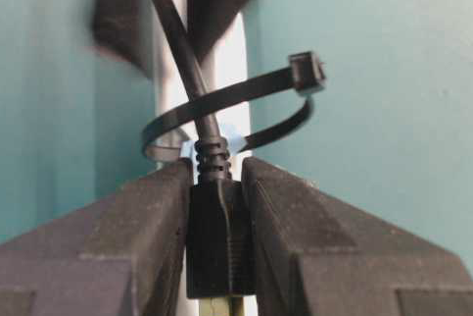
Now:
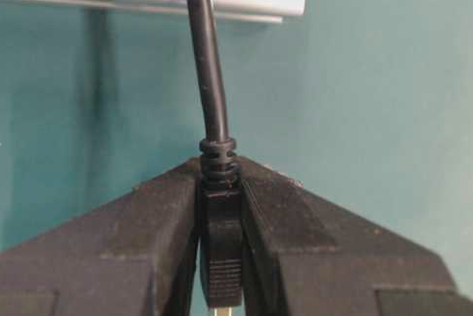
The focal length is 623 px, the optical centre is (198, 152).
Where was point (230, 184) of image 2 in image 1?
moved
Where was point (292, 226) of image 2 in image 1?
on the gripper
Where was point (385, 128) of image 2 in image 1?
out of view
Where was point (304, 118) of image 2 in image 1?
out of view
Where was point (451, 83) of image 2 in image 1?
out of view
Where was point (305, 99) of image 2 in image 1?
out of view
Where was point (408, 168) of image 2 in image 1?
out of view
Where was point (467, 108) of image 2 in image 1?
out of view
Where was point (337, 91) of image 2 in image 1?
out of view
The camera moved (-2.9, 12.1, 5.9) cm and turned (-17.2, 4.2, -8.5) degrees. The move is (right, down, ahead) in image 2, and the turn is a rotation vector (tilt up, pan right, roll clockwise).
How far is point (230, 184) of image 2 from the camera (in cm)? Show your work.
In image 1: it moved, so can't triangulate
Estimated depth ≈ 14.2 cm
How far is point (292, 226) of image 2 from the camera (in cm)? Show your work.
In image 1: it moves with the camera, so can't triangulate
Estimated depth ≈ 9.7 cm
